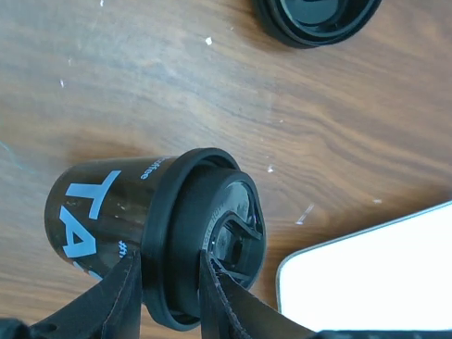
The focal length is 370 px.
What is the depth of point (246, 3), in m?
0.284
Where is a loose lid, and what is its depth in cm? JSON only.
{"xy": [320, 11], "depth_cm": 26.7}
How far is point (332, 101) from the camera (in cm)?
32.4
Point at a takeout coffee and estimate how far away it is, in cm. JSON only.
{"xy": [106, 215], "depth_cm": 16.7}
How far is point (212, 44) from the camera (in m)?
0.287
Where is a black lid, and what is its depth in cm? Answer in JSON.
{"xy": [216, 234], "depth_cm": 15.4}
